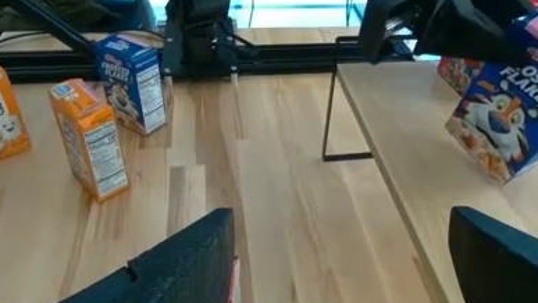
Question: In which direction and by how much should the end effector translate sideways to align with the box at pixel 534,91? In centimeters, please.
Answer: 15.0 to the right

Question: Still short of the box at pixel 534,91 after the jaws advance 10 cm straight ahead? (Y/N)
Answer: Y

